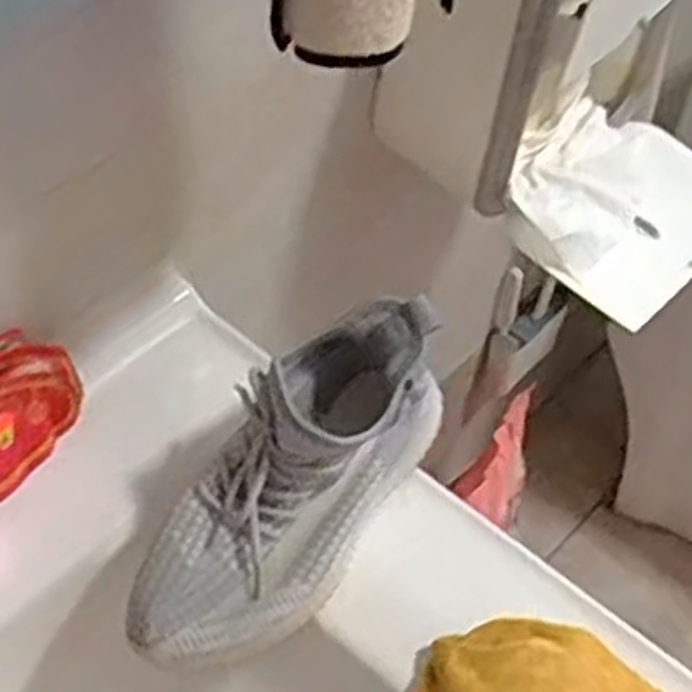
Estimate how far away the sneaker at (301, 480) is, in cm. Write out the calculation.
Opposite edges: (417, 298), (168, 663)
True span across the view ~ 24.6 cm
Span in pixels = sqrt((417 - 168)**2 + (663 - 298)**2) = 442 px
Focal length ~ 1060 px
Distance = focal length * true span / span in pixels = 1060 * 24.6 / 442 = 59.0 cm
